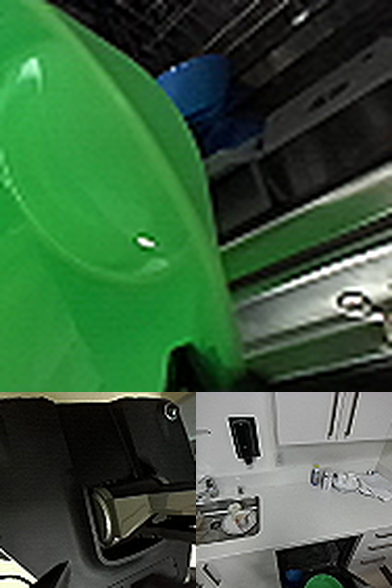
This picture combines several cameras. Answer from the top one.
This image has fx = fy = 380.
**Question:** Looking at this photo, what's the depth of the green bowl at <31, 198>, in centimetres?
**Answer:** 19.2 cm

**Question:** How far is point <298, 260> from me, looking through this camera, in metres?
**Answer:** 0.228 m

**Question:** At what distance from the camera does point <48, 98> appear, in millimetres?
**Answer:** 167 mm

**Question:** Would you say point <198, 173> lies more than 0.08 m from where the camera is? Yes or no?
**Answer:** Yes

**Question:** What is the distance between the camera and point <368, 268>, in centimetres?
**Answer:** 21.2 cm

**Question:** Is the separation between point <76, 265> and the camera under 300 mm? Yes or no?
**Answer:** Yes

